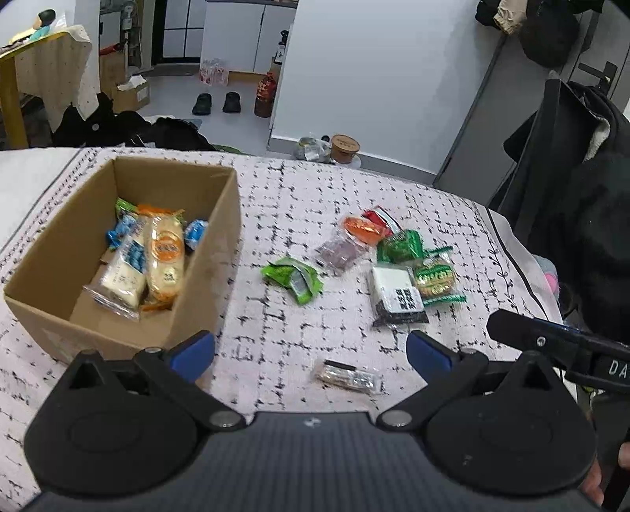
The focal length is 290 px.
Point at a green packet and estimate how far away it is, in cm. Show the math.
Pixel: (289, 272)
Endpoints: (275, 261), (315, 293)
Span in pixels = sqrt((315 - 275)^2 + (293 - 261)^2) = 51 px
True span: about 5.3 cm
Depth = focal length * true span / span in pixels = 290 * 5.3 / 51 = 30.1 cm
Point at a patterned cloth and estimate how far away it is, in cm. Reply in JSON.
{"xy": [270, 344], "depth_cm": 26.5}
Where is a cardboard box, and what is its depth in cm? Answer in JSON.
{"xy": [69, 258], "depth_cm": 21.0}
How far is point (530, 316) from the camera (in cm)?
32.1
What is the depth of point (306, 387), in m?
0.246
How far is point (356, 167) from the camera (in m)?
1.316
